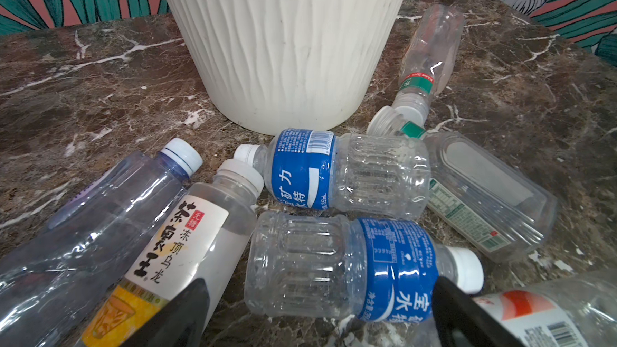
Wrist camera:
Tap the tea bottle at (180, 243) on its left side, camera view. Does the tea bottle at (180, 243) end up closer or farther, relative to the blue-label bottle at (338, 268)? Closer.
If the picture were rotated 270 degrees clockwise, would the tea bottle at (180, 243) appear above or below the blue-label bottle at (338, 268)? Below.
